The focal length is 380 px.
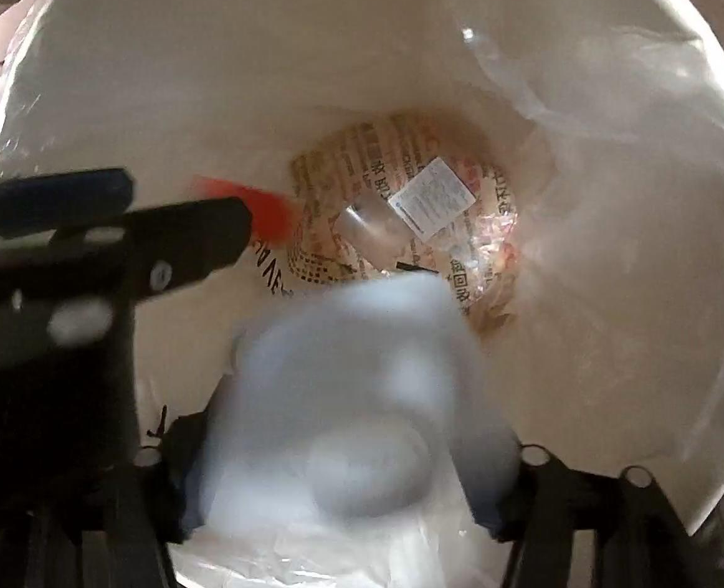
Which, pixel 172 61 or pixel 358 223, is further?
pixel 358 223

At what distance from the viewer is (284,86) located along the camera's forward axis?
0.537ft

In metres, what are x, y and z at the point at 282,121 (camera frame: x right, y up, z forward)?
(-0.045, 0.100, 0.202)

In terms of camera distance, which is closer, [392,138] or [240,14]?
[240,14]

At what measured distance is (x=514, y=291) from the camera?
0.822 feet

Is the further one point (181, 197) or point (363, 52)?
point (181, 197)

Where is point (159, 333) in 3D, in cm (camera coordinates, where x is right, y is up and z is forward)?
(-10.4, -2.1, 17.8)

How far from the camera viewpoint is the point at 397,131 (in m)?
0.281

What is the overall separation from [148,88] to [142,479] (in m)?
0.136

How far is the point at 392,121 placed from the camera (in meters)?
0.275

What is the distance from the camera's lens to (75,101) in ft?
0.305

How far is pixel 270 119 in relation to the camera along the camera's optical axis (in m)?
0.192

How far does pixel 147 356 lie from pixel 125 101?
0.121 metres

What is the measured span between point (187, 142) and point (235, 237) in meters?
0.111

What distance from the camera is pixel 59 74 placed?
0.260ft

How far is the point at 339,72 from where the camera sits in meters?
0.166

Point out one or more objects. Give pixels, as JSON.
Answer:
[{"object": "crumpled white tissue", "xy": [355, 380]}]

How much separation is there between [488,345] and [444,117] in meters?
0.156
